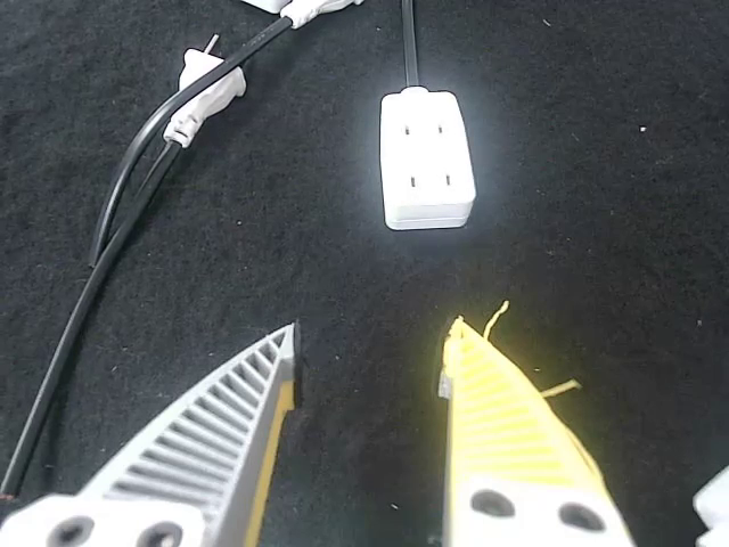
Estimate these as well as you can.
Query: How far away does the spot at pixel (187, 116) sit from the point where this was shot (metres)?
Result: Roughly 0.193 meters.
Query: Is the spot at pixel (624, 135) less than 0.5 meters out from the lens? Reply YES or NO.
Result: YES.
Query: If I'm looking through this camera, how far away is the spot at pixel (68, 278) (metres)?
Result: Roughly 0.182 meters.
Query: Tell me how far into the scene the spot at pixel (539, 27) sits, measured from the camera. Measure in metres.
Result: Roughly 0.233 meters.
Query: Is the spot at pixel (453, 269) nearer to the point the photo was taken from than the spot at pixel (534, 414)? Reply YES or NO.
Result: NO.
